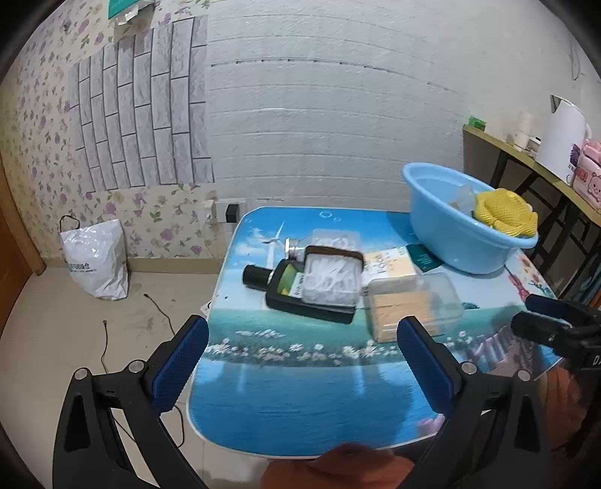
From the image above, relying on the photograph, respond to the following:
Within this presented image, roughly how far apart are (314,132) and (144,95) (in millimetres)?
588

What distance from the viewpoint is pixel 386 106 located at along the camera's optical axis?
0.590 meters

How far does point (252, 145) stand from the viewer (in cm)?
66.3

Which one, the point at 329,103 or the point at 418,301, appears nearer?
the point at 418,301

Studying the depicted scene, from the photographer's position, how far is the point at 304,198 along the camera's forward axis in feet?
2.621

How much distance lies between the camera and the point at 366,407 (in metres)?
0.152

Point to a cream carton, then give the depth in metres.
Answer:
[388, 263], 0.244 metres

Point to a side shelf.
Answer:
(526, 158)

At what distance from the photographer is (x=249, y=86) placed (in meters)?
0.536

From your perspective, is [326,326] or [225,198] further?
[225,198]

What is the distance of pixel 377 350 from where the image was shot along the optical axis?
0.194m

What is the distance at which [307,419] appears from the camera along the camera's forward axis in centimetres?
14.5

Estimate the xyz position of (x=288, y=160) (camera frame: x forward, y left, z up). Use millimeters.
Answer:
(703, 42, 293)

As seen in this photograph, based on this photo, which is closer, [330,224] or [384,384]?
[384,384]

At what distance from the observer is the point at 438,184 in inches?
14.97

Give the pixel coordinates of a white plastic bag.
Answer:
(96,263)

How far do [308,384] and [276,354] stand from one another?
40 mm

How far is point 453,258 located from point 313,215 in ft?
0.754

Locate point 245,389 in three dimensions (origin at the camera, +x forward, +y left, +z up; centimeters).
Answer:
(16.2, 4.7, -11.4)

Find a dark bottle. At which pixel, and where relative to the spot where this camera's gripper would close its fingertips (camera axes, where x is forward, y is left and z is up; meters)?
(286,288), offset (0.092, 0.015, -0.002)

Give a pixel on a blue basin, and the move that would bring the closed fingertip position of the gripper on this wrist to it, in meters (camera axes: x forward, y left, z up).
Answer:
(462, 240), offset (0.111, -0.204, 0.048)

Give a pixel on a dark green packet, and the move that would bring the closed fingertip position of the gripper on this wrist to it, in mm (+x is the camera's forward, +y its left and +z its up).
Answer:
[422, 258], offset (152, -165, 25)

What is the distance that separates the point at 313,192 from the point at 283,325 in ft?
2.086
